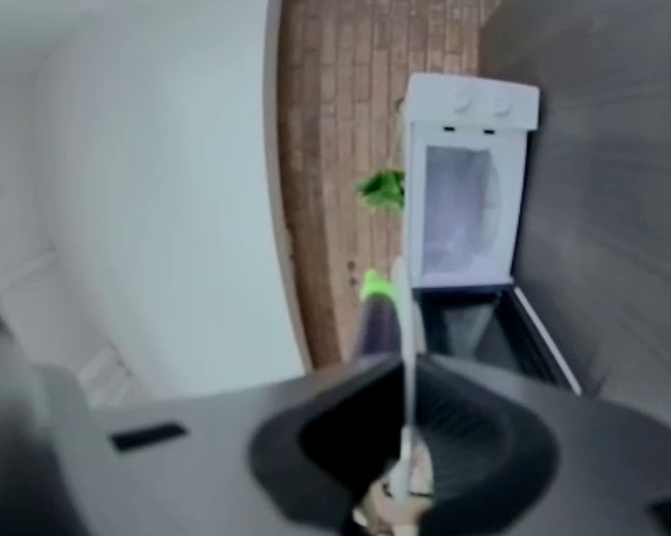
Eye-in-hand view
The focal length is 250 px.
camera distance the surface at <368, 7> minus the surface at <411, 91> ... 210mm.
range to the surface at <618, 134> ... 144mm.
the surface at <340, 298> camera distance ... 1025mm.
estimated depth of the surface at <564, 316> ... 289mm.
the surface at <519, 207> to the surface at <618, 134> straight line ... 258mm.
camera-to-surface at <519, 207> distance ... 396mm.
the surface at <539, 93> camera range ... 284mm.
